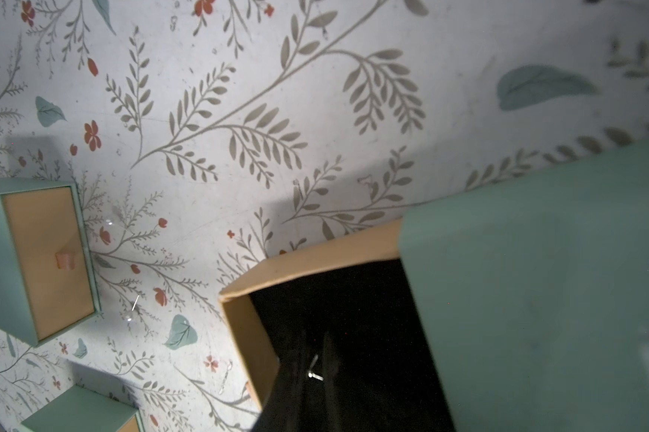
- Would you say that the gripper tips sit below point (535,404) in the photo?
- No.
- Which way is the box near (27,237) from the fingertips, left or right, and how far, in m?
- Left 0.172 metres.
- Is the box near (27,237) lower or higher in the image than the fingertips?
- Higher.
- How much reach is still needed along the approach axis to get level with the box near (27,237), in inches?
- 2.4 inches.
